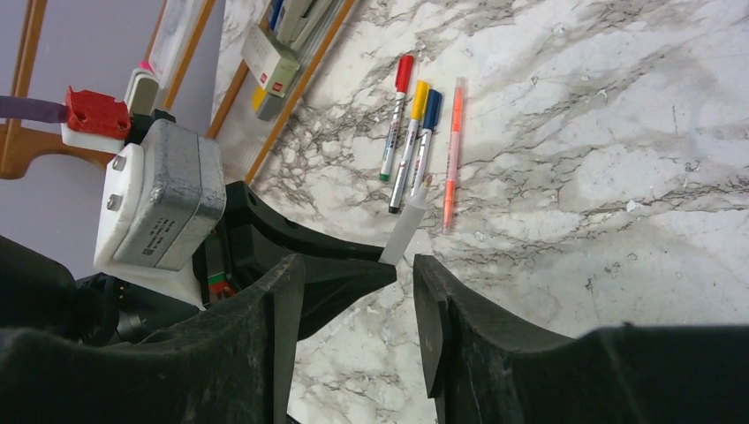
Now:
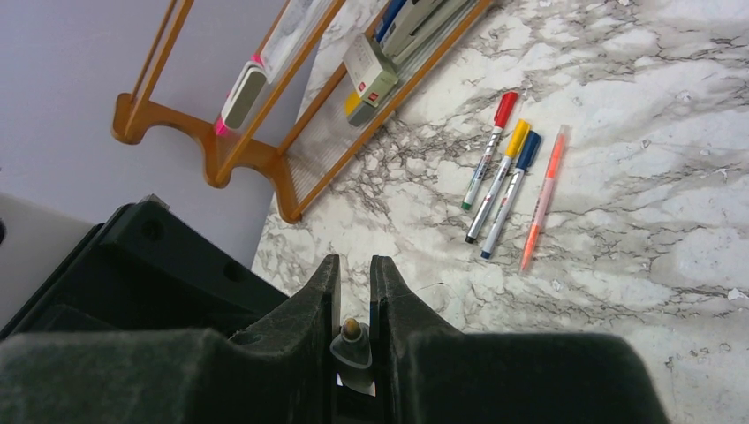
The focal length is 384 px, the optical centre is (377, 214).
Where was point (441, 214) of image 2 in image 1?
[362, 191]
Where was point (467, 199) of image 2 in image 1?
[384, 170]
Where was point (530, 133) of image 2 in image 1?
[430, 92]
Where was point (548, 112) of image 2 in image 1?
[443, 68]
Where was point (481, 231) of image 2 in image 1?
[402, 199]
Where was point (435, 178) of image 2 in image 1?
[351, 157]
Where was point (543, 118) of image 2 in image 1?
[440, 75]
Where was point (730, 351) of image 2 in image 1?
[637, 259]
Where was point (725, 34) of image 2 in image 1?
out of view
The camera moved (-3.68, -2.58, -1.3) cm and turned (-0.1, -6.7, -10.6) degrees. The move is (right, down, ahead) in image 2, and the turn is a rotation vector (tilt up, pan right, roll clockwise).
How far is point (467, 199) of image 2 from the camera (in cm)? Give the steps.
Match in image 1: (384, 170)
Lens distortion: small
Without the rotation = (384, 170) rotated by (0.1, 6.7, 10.6) degrees = (437, 175)
Parallax in x = 437 - 467 = -30 px
Pixels from centre = 437 - 377 = 60 px
Depth = (focal length × move right - pixels from centre × move ahead) / parallax = (384 × (-3.68) - 60 × (-1.3)) / (-30) = (-1413.12 - (-78)) / (-30) = -1335.12 / (-30) = 44.5 cm
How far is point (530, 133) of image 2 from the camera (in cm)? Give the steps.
Match in image 1: (430, 92)
Lens distortion: small
Without the rotation = (430, 92) rotated by (0.1, 6.7, 10.6) degrees = (499, 104)
Parallax in x = 499 - 530 = -31 px
Pixels from centre = 499 - 377 = 122 px
Depth = (focal length × move right - pixels from centre × move ahead) / parallax = (384 × (-3.68) - 122 × (-1.3)) / (-31) = (-1413.12 - (-158.6)) / (-31) = -1254.52 / (-31) = 40.5 cm
